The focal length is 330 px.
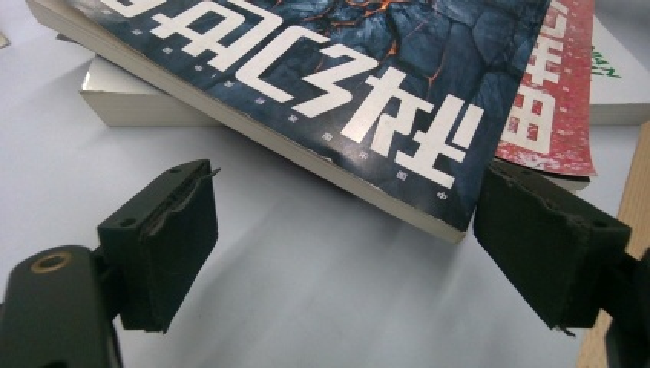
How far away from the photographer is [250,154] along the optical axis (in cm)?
14.0

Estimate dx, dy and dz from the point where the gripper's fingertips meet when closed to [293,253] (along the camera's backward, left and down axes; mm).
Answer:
(-8, 21, 23)

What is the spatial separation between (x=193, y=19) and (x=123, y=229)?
0.098 metres

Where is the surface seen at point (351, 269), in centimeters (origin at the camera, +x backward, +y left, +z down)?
(-11.8, -1.0, 3.0)

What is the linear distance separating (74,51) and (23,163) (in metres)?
0.067

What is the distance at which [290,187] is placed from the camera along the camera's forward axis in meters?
0.133

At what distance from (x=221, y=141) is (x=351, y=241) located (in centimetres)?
6.9

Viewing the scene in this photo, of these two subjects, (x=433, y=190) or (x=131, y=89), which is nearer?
(x=433, y=190)

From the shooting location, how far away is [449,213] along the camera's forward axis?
0.093m

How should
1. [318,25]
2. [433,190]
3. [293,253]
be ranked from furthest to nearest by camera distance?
[318,25] > [293,253] > [433,190]

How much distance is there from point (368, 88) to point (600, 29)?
0.552ft

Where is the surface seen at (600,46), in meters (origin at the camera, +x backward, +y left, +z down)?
(-0.179, -0.149, -0.074)

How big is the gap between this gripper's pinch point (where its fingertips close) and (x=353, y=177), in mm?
15

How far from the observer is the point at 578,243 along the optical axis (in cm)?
6.4

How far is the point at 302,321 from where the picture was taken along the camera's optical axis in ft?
0.353

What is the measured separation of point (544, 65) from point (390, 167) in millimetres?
115

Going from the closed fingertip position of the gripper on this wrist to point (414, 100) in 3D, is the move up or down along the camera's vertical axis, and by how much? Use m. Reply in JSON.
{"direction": "up", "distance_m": 0.031}

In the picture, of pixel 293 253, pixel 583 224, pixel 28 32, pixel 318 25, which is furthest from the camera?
pixel 28 32

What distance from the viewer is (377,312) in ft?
0.365

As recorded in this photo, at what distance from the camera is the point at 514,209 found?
80 millimetres

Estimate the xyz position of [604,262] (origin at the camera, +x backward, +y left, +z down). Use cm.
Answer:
(-6.4, -5.4, 1.5)

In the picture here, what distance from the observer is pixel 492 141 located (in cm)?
10.7

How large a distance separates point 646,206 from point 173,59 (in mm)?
207

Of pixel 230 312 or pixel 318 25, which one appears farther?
pixel 318 25

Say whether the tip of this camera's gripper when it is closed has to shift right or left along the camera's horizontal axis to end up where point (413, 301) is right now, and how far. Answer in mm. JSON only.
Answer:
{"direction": "right", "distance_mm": 21}

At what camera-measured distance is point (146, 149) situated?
5.37 inches

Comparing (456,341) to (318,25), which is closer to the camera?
(456,341)
